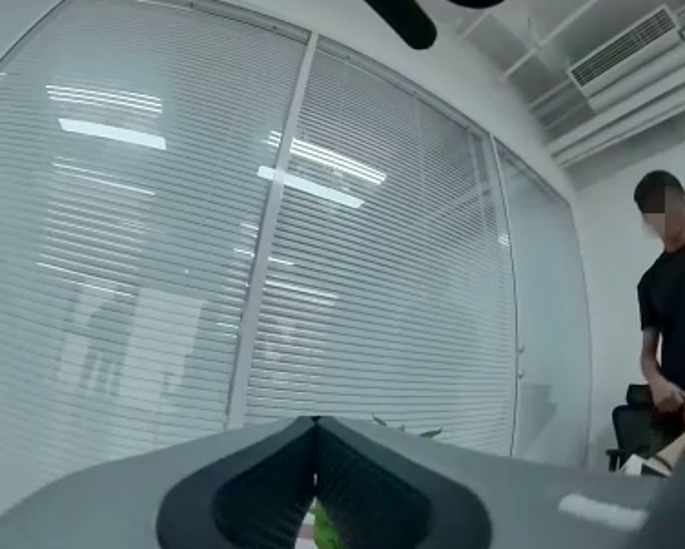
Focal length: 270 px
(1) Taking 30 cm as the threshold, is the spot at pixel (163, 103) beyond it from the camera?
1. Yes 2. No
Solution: 1.
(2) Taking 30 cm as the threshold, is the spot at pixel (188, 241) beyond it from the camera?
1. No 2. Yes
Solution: 2.
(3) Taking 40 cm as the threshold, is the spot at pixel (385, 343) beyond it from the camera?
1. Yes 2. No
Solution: 1.
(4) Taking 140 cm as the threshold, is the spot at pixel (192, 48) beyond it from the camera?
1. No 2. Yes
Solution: 1.
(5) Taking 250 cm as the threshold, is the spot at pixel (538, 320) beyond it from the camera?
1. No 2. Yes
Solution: 1.
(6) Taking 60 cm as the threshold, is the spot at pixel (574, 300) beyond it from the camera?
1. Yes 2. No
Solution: 1.
